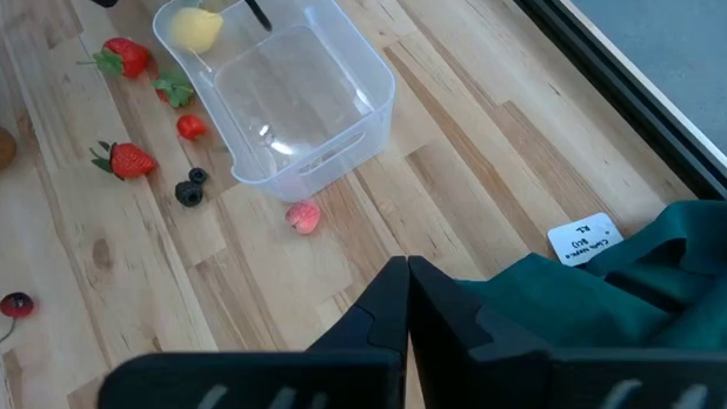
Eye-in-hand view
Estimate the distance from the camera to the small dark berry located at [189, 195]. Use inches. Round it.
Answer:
I'd say 14 inches.
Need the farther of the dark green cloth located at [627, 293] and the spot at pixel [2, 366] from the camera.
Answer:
The spot at pixel [2, 366] is the more distant one.
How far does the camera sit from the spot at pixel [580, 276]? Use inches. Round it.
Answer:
Somewhere near 10 inches.
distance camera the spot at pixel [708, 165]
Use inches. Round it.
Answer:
12 inches from the camera.
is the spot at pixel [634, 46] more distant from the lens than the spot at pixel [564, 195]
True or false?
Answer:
True.
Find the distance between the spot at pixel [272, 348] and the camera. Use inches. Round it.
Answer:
Its depth is about 13 inches.
